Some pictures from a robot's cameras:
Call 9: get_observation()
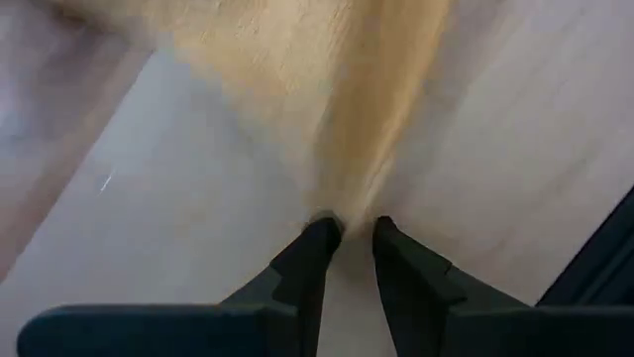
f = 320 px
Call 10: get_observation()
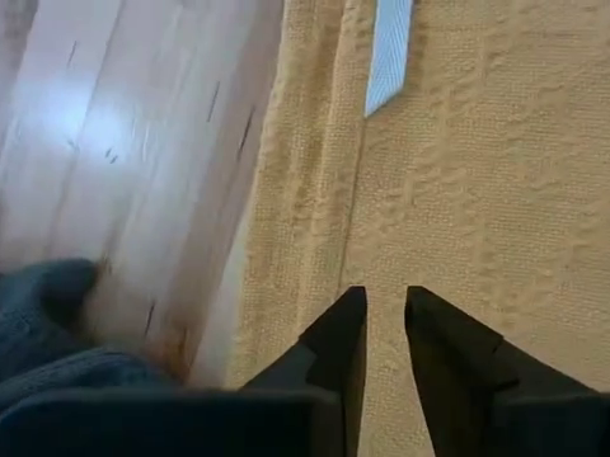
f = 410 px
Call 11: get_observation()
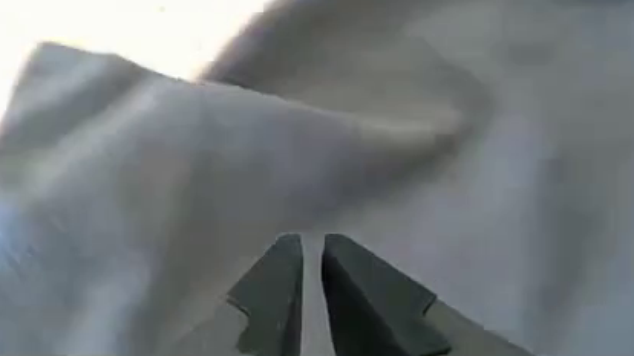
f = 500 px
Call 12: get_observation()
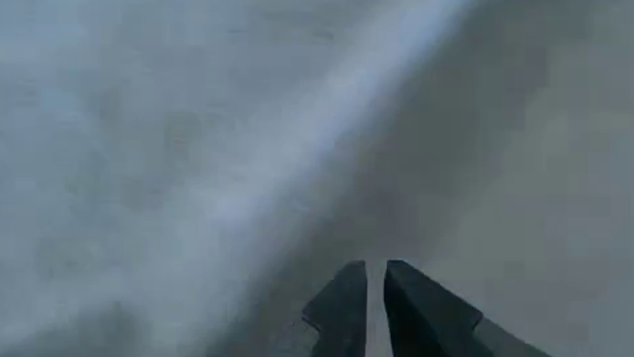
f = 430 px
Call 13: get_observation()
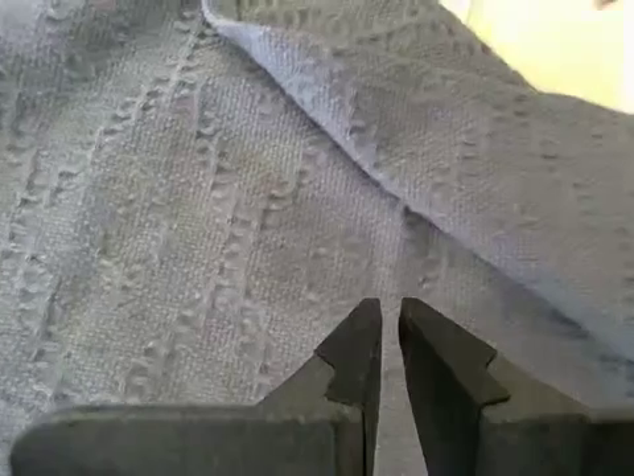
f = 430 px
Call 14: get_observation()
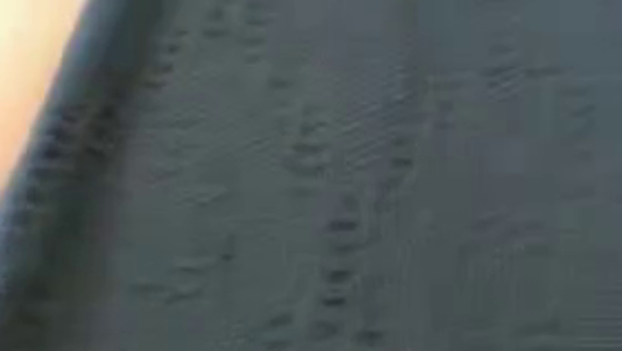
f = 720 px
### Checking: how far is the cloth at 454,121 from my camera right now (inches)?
The cloth at 454,121 sits about 7.1 inches away.

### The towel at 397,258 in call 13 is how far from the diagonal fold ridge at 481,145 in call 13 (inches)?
Close to 2.0 inches.

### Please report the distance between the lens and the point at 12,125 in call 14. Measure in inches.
About 7.4 inches from the camera.

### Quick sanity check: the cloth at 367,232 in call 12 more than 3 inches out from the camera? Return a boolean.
True

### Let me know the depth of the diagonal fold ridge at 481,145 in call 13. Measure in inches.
Roughly 6.1 inches.

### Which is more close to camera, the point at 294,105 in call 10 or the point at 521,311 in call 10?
The point at 521,311 in call 10, it seems.

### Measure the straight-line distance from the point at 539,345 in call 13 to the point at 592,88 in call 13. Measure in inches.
Somewhere around 4.5 inches.

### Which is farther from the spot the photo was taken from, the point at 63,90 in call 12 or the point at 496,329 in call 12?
The point at 63,90 in call 12, it's more distant.

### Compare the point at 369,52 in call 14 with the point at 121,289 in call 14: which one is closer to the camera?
The point at 121,289 in call 14 is nearer the lens.

